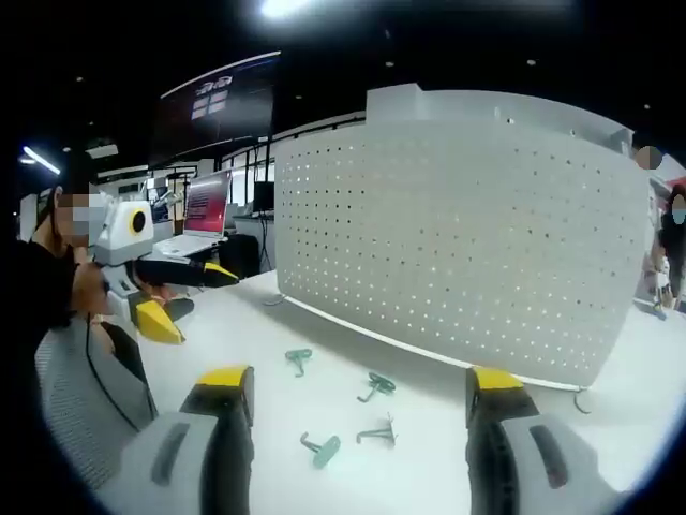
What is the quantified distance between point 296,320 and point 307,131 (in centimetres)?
437.1

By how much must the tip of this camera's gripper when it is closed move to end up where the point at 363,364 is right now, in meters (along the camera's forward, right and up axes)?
(0.207, 0.001, -0.105)

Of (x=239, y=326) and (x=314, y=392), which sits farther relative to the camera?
(x=239, y=326)

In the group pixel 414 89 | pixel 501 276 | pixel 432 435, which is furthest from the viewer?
pixel 414 89

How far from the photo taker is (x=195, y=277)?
223 mm

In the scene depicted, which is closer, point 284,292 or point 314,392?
point 314,392

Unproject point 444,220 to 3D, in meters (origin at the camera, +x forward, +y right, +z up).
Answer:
(0.293, 0.122, 0.058)

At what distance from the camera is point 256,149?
4.631m

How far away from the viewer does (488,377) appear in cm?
8.1

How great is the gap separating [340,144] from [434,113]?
9.023ft

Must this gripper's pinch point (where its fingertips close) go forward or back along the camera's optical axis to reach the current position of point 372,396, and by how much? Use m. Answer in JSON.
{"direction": "forward", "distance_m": 0.140}

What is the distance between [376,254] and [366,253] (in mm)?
20

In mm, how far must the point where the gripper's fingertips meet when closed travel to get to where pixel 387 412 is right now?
176

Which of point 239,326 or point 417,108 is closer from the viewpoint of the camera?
point 239,326

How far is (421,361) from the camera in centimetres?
33.9

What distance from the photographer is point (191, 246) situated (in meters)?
0.612

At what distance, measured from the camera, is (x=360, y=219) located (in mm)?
369

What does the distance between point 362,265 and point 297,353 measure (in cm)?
18.5

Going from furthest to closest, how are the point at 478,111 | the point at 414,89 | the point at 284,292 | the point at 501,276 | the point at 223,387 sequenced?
1. the point at 414,89
2. the point at 478,111
3. the point at 284,292
4. the point at 501,276
5. the point at 223,387

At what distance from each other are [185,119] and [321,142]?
0.651 metres

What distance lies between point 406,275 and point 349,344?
158 millimetres

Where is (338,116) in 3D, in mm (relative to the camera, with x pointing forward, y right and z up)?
(3374, -310, 2563)

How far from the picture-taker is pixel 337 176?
1.235ft

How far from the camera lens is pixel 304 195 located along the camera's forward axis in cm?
43.0

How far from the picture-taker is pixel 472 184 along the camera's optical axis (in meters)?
0.258

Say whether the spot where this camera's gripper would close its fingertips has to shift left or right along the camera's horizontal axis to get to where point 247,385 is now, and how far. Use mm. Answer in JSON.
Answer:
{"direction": "left", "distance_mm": 62}

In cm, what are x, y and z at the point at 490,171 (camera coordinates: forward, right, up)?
(24.0, 17.5, 11.9)
